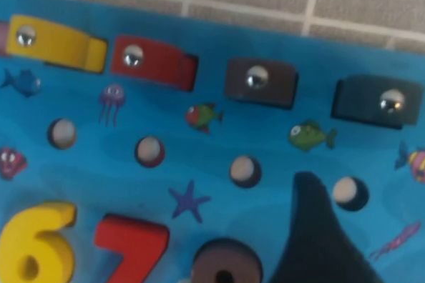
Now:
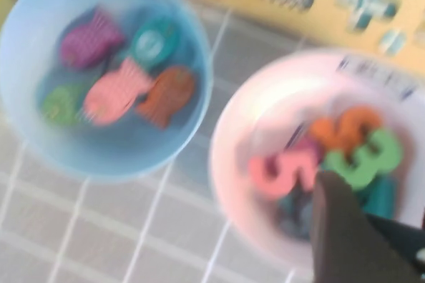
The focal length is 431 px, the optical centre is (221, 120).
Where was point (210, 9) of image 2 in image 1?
out of view
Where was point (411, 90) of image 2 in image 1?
out of view
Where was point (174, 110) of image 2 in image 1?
out of view
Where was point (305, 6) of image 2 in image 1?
out of view
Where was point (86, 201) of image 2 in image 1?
out of view
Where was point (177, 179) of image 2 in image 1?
out of view
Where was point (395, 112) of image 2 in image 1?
out of view
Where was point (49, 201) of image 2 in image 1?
out of view
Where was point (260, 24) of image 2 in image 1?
out of view
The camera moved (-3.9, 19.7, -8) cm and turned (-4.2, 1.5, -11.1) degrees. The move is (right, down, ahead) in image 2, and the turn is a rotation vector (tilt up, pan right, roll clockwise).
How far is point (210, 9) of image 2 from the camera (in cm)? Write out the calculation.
Match in image 1: out of view, so can't triangulate
Estimated depth ≈ 27.1 cm
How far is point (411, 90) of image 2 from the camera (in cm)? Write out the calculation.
Match in image 1: out of view, so can't triangulate
Estimated depth ≈ 22.0 cm
